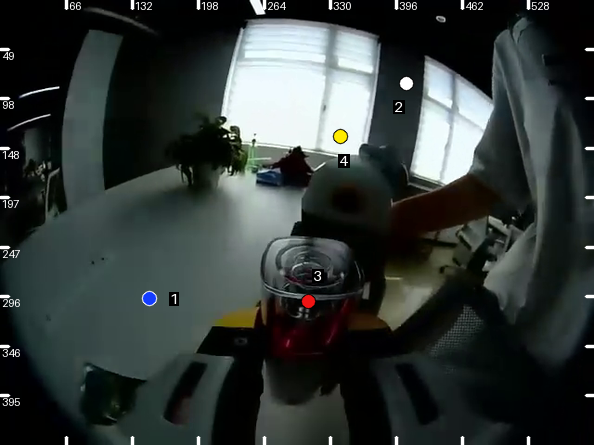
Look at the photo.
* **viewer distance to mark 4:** 2.14 meters
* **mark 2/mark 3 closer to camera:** Mark 3
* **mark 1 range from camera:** 0.24 meters
